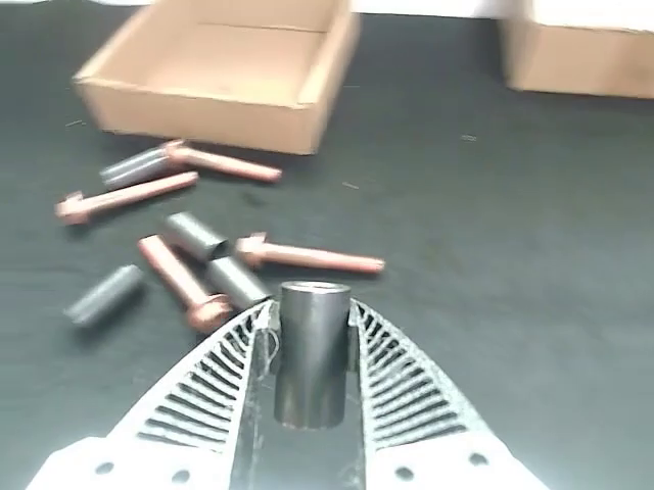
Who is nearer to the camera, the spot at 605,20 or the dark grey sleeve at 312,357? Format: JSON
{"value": "dark grey sleeve at 312,357"}

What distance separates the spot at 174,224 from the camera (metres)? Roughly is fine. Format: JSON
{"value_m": 0.26}

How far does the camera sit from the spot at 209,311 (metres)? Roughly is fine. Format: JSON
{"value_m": 0.23}

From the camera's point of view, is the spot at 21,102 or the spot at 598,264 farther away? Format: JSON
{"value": "spot at 21,102"}

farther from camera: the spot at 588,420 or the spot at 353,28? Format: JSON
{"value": "spot at 353,28"}

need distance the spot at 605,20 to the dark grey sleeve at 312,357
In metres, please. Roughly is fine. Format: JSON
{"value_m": 0.32}

